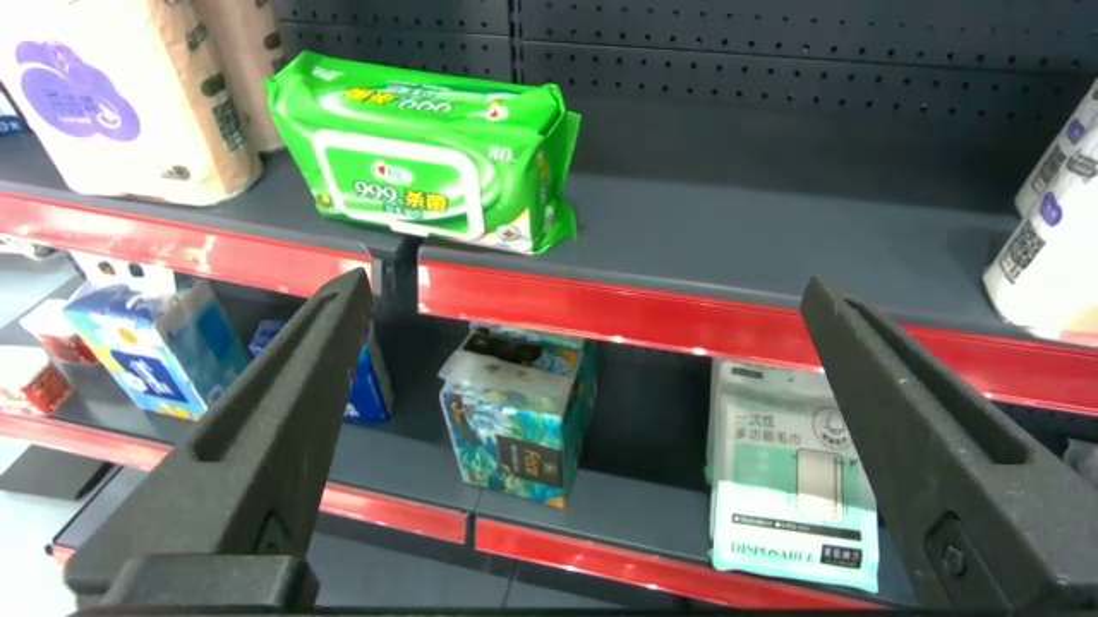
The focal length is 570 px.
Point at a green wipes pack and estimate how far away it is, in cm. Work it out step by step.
Pixel: (429, 146)
Edges: (280, 134), (566, 173)
Span in pixels = sqrt((566 - 280)^2 + (173 - 134)^2) = 289 px
Actual span ≈ 19.1 cm
Distance = focal length * actual span / span in pixels = 570 * 19.1 / 289 = 37.7 cm
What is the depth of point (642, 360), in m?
0.851
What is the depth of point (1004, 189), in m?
0.459
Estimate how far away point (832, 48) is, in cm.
52.9
